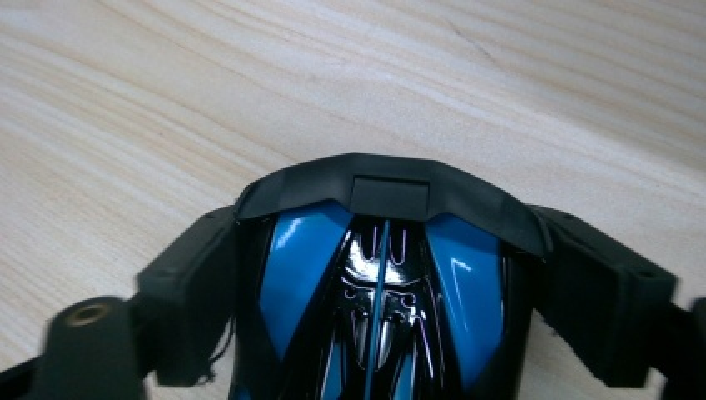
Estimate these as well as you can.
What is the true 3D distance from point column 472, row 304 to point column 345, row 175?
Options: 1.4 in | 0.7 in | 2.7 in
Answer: 1.4 in
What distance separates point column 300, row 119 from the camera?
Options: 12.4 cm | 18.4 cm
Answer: 12.4 cm
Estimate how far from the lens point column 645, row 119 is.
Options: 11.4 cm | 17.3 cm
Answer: 11.4 cm
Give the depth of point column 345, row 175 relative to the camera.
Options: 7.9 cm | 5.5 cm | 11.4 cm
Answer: 7.9 cm
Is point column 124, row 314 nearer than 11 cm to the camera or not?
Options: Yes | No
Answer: Yes
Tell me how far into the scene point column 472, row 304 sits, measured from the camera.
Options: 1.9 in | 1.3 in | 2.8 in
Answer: 2.8 in
